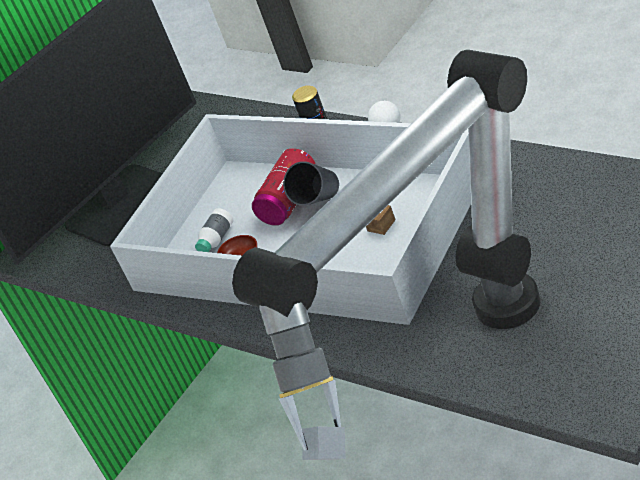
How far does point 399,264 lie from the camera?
7.711 ft

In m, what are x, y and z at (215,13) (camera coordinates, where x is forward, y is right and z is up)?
(4.592, -0.348, 0.754)

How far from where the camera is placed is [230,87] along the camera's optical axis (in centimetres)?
450.3

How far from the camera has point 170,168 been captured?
2.757m

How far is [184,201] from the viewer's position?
280.4cm

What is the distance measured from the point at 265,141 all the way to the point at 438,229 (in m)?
0.514

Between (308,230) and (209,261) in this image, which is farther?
(209,261)

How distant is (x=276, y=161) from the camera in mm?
2860

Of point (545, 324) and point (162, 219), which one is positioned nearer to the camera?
point (545, 324)

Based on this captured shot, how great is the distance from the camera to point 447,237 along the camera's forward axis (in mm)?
2514

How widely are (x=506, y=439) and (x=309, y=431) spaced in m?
1.160

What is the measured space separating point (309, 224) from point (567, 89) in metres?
2.099

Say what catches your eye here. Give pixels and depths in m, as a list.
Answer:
- bottle [213,230]: 2.695 m
- cup [309,183]: 2.727 m

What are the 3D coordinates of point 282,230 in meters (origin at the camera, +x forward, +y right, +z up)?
(2.697, -0.073, 0.019)

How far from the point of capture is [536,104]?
396.0 centimetres

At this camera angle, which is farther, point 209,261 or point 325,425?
point 325,425

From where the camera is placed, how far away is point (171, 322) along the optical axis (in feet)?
8.523

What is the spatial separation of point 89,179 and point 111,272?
0.209 meters
